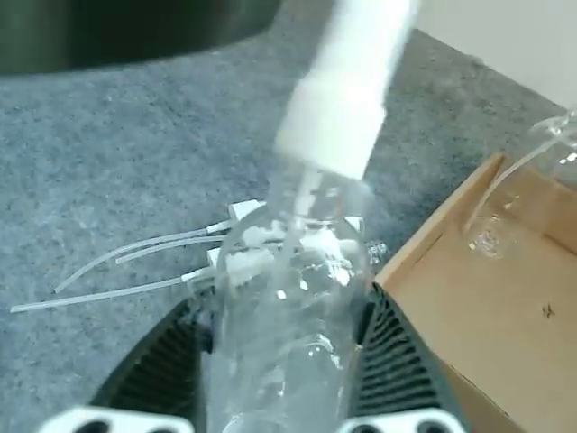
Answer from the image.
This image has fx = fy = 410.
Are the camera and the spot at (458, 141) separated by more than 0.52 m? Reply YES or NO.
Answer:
NO.
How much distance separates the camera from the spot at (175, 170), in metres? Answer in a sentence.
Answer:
The camera's distance to the spot at (175, 170) comes out to 0.295 m.
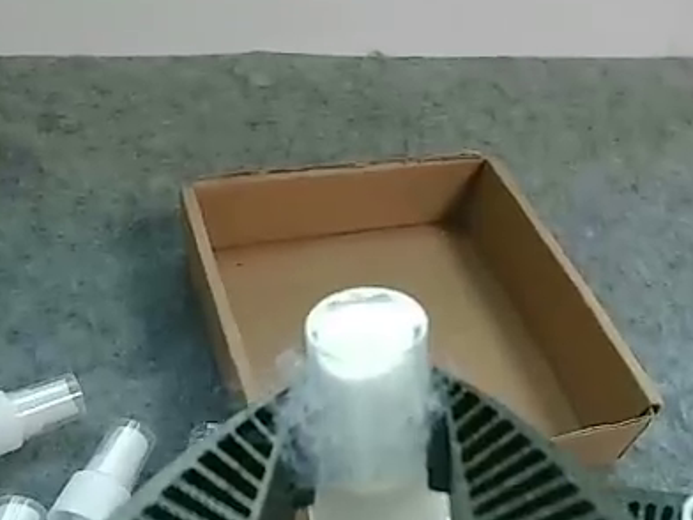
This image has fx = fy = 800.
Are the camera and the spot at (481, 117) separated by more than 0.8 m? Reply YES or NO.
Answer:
NO.
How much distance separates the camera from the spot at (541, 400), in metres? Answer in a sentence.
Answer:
The camera's distance to the spot at (541, 400) comes out to 0.319 m.
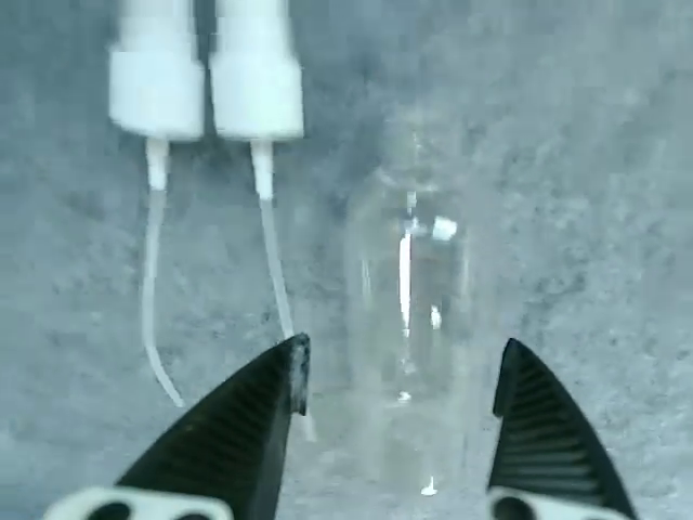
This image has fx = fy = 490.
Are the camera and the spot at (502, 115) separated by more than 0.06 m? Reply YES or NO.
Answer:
YES.
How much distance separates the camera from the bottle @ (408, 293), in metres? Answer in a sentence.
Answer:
The camera's distance to the bottle @ (408, 293) comes out to 0.165 m.
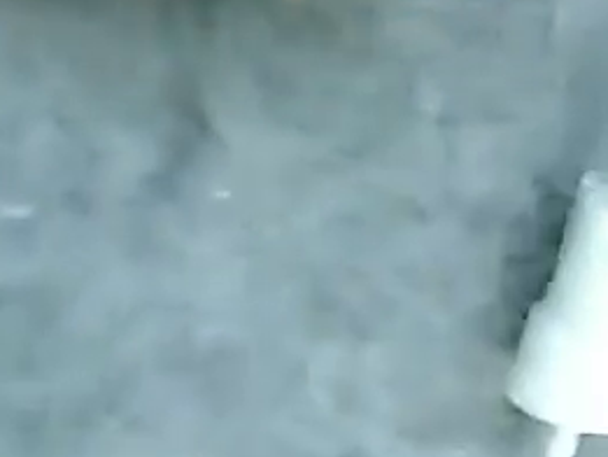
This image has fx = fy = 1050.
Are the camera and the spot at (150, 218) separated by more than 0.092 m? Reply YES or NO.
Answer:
YES.
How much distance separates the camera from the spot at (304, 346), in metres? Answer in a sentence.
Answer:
The camera's distance to the spot at (304, 346) comes out to 0.198 m.
